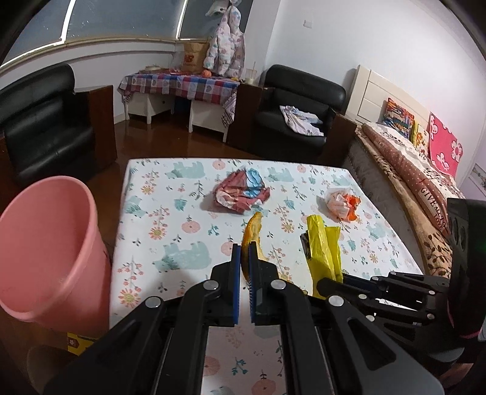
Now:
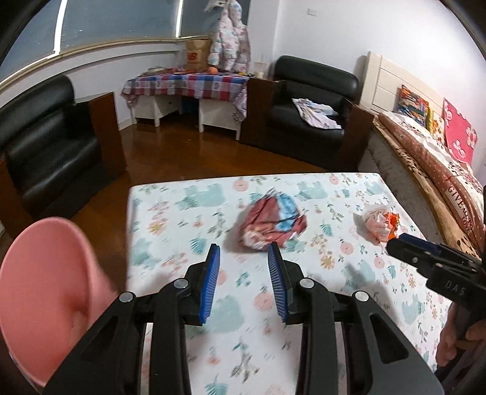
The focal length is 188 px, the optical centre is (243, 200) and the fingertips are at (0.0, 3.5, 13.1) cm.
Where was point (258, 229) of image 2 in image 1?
[228, 192]
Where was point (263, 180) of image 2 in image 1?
[237, 163]
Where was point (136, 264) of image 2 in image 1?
[128, 213]
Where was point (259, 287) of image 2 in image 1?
[226, 237]
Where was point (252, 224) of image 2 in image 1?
[223, 188]
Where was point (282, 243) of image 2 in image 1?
[248, 206]
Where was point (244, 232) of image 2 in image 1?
[216, 193]
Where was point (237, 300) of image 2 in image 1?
[207, 245]
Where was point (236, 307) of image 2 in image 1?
[206, 250]
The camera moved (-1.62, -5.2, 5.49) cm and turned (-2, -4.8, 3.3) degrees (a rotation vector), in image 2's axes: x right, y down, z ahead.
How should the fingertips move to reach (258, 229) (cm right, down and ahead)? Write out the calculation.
Same point in image 1: (228, 192)
Lens distortion: small
With the camera's turn undone = (228, 192) rotated by (2, 4.8, -3.3) degrees = (243, 186)
Shift in y = 186 − 229 = -43 px
Pixels from centre = 186 − 200 = -14 px
Depth = (focal length × move down − pixels from centre × move ahead) / shift = (188 × (-5.2) − (-14) × 5.49) / (-43) = (-977.6 − (-76.86)) / (-43) = -900.74 / (-43) = 20.9 cm
Right of the camera = (x − centre x) × depth / focal length = (258 − 243) × 20.9 / 188 = 1.7 cm
Down from the camera = (y − centre y) × depth / focal length = (229 − 200) × 20.9 / 188 = 3.2 cm
From the fingertips = (right, down, depth) − fingertips = (1.7, 3.2, 20.9) − (0.0, 3.5, 13.1) = (1.7, -0.3, 7.8) cm
Is that point where the fingertips would close? no
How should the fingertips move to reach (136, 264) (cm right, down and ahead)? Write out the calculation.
Same point in image 1: (128, 213)
Lens distortion: too large to triangulate
Depth by eye ≈ 17.0 cm
Right of the camera ≈ -11.7 cm
Down from the camera ≈ 6.9 cm
From the fingertips = (right, down, depth) − fingertips = (-11.7, 6.9, 17.0) − (0.0, 3.5, 13.1) = (-11.7, 3.4, 3.9) cm
Is that point where the fingertips would close? no
